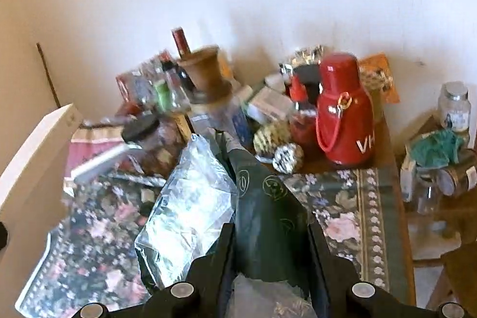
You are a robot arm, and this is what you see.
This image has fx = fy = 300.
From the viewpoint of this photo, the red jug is 44.9 centimetres away.
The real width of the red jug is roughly 9.4 centimetres.
